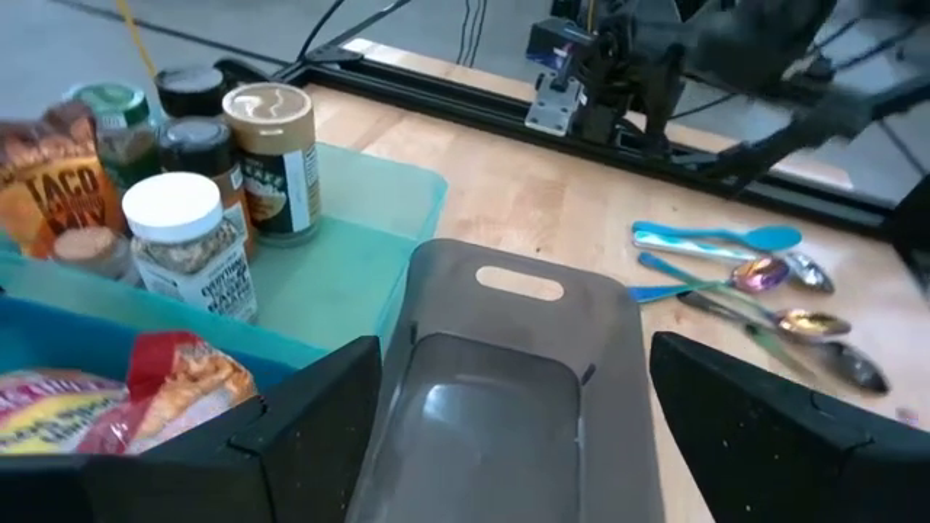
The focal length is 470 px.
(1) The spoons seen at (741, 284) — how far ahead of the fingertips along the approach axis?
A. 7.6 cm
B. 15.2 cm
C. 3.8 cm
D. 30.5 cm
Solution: D.
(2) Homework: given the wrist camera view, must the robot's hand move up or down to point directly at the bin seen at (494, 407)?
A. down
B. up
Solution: A.
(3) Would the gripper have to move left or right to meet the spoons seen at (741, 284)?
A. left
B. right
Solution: B.
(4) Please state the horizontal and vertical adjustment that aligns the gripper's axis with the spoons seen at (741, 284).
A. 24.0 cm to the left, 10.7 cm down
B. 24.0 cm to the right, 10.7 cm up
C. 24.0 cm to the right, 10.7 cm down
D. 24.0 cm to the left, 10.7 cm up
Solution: C.
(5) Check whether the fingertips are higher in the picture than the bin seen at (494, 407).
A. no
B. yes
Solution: B.
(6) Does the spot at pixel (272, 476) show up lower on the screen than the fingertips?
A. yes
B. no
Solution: A.
